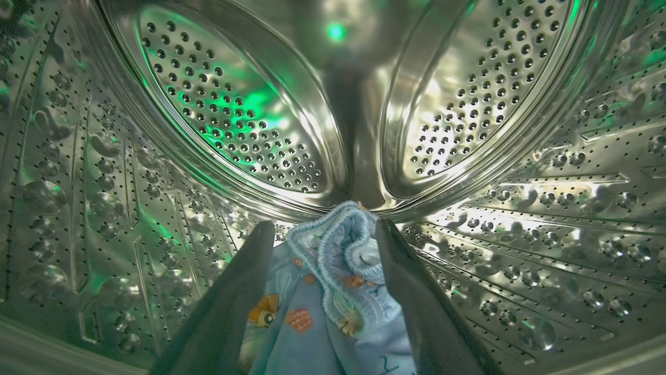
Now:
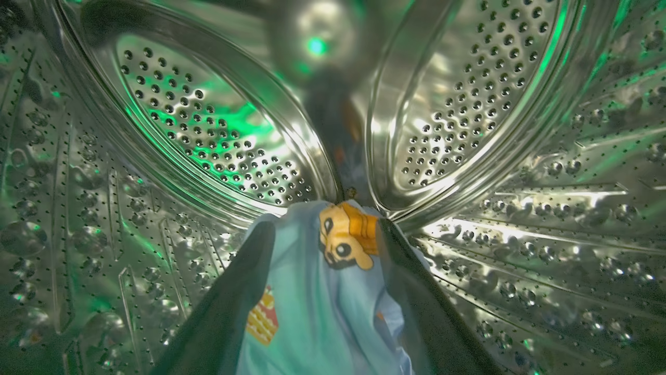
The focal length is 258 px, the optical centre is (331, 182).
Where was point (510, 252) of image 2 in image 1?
[514, 238]
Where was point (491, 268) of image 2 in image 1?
[496, 253]
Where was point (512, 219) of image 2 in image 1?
[517, 207]
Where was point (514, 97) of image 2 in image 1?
[523, 91]
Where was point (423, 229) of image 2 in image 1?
[429, 217]
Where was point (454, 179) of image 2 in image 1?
[461, 170]
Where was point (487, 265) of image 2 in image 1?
[491, 250]
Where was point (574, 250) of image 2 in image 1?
[576, 235]
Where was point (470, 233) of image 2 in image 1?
[475, 221]
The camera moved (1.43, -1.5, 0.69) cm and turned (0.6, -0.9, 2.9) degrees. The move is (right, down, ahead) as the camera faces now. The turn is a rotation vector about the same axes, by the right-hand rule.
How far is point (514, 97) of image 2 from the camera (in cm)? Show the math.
Same point in image 1: (523, 91)
Lens distortion: small
Corrected for the turn = (523, 91) rotated by (-0.6, 0.9, -2.9) degrees = (524, 83)
Disparity in y = 83 − 97 = -14 px
Pixels from centre = 83 − 182 = -99 px
Depth = (focal length × move down − pixels from centre × move ahead) ÷ disparity = (258 × (-1.5) − (-99) × 0.69) ÷ (-14) = (-387 − (-68.31)) ÷ (-14) = -318.69 ÷ (-14) = 22.8 cm
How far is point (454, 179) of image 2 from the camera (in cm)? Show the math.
Same point in image 1: (461, 170)
Lens distortion: small
Corrected for the turn = (461, 170) rotated by (-0.6, 0.9, -2.9) degrees = (465, 166)
Disparity in y = 166 − 179 = -13 px
Pixels from centre = 166 − 182 = -16 px
Depth = (focal length × move down − pixels from centre × move ahead) ÷ disparity = (258 × (-1.5) − (-16) × 0.69) ÷ (-13) = (-387 − (-11.04)) ÷ (-13) = -375.96 ÷ (-13) = 28.9 cm
